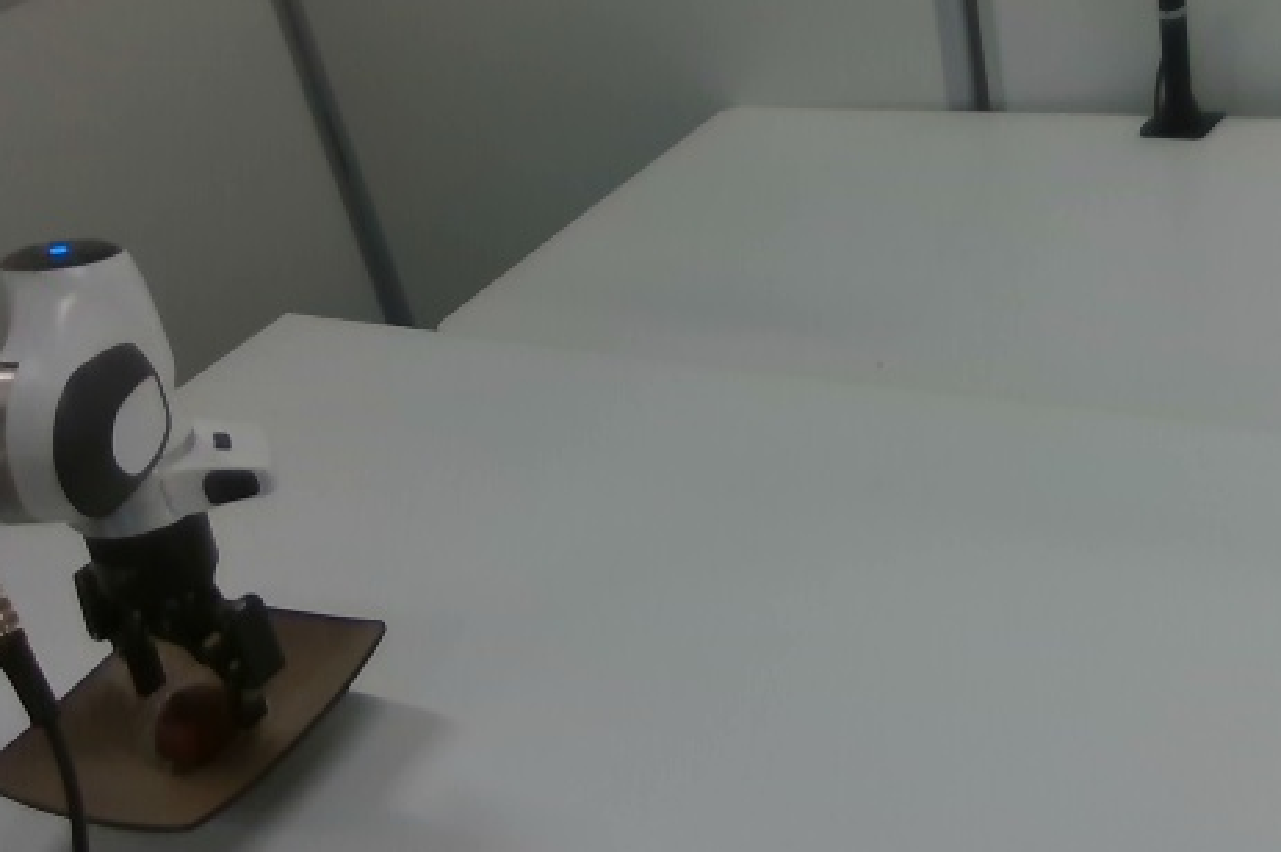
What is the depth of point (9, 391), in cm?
91.9
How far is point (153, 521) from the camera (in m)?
1.052
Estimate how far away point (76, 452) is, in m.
0.920
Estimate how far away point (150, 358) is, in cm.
101.6
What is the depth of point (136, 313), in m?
1.002
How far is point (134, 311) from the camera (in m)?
1.000
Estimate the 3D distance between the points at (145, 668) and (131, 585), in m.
0.127
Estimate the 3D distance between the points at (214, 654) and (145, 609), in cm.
5.5
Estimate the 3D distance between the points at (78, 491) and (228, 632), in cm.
19.4
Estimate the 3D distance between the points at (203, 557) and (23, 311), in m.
0.212
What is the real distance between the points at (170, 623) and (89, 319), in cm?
23.7
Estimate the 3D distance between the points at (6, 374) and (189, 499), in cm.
15.8
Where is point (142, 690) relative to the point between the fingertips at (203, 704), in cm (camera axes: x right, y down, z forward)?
-4.5, -0.9, 0.5
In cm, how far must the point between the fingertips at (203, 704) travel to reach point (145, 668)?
4.9
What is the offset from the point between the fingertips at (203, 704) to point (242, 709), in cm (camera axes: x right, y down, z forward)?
3.9, -0.1, -3.5
